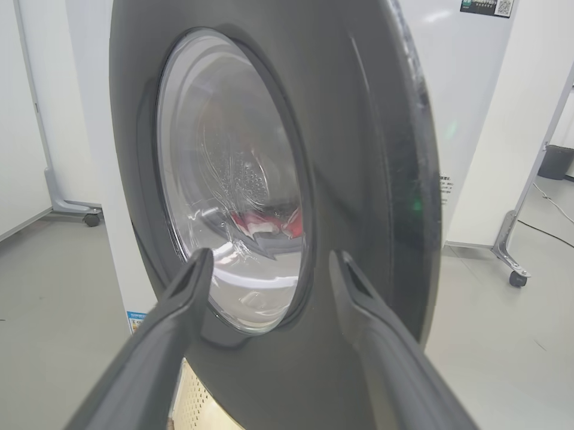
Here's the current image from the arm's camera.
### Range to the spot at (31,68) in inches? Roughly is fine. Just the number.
36

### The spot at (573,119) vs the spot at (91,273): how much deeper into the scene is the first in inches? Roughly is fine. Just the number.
69

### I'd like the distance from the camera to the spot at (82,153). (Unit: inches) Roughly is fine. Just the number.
41

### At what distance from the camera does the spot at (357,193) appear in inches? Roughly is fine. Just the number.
5

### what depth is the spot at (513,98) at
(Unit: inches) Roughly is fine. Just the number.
37

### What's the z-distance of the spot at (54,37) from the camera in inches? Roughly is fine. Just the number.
35

